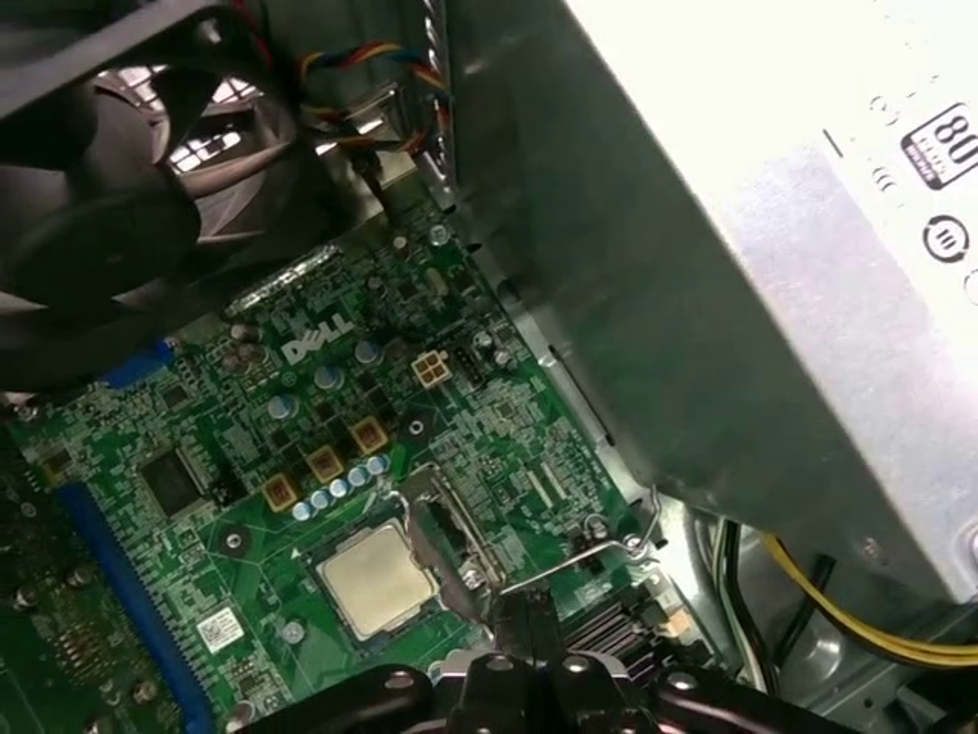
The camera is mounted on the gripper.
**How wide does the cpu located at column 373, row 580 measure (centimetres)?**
3.0 cm.

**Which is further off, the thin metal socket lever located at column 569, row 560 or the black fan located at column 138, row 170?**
The thin metal socket lever.

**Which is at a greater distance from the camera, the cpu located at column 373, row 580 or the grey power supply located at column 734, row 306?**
The cpu.

